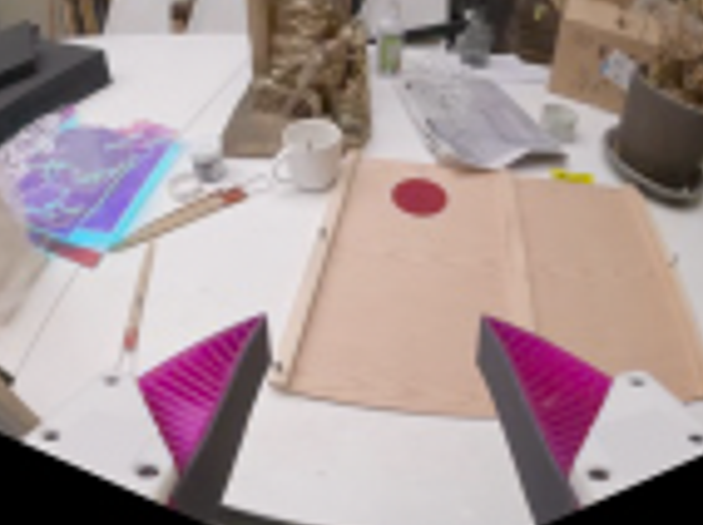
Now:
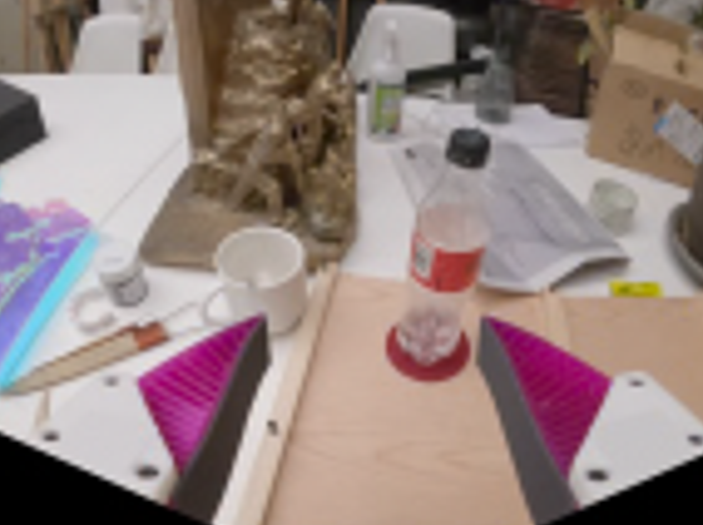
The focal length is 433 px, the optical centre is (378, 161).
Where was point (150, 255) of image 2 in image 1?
[227, 147]
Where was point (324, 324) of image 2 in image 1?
[351, 183]
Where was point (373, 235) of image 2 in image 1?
[382, 134]
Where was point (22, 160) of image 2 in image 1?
[95, 100]
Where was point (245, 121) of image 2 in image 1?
[292, 57]
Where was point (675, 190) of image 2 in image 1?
[620, 120]
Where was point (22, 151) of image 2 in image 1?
[93, 93]
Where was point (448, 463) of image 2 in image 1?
[433, 259]
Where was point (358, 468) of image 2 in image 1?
[376, 260]
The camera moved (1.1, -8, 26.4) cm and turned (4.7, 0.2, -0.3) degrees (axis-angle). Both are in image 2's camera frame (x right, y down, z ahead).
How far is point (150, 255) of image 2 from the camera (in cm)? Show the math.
Same point in image 1: (227, 147)
Lens distortion: too large to triangulate
Depth by eye: about 47.5 cm
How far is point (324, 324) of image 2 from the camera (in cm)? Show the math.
Same point in image 1: (351, 183)
Lens distortion: too large to triangulate
Depth by eye: about 44.3 cm
